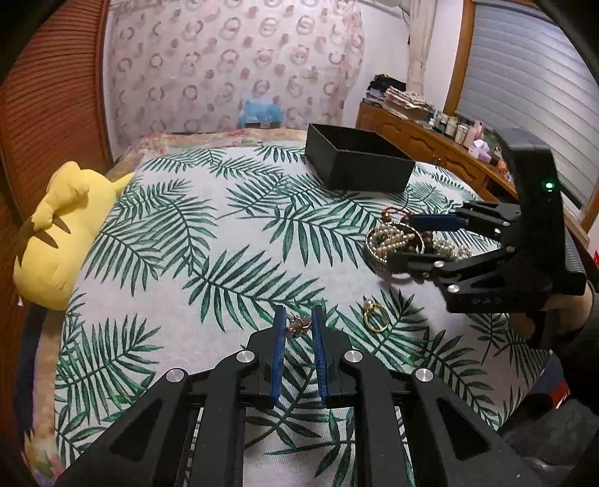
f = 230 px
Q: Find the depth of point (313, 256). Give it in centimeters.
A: 20.3cm.
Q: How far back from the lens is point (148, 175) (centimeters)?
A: Approximately 27.3cm.
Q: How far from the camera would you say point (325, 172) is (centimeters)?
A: It's roughly 28.8cm from the lens.
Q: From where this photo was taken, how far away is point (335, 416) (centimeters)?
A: The depth is 11.3cm.
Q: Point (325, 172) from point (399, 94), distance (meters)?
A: 1.815m or so.
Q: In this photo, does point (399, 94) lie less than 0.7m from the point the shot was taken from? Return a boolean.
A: False
